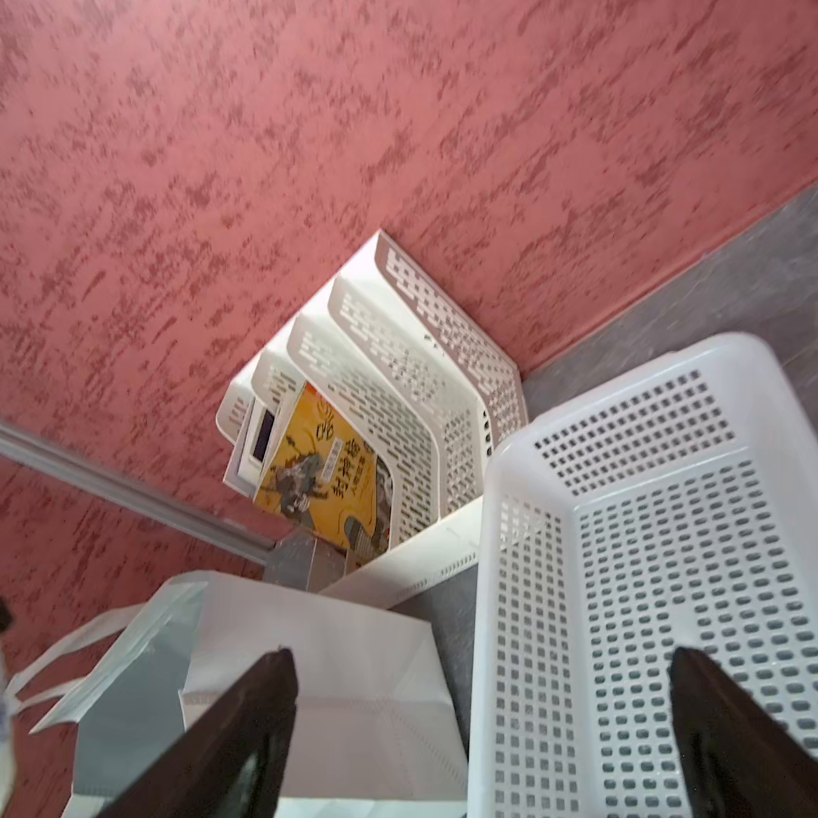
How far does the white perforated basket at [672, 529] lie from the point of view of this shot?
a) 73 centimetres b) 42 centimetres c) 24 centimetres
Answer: b)
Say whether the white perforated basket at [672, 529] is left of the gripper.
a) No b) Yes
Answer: a)
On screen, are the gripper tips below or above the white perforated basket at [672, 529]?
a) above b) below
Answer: b)
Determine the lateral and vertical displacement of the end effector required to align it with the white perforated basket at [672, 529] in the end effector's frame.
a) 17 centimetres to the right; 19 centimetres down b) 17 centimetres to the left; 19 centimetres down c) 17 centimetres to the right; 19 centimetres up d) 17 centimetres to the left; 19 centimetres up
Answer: a)
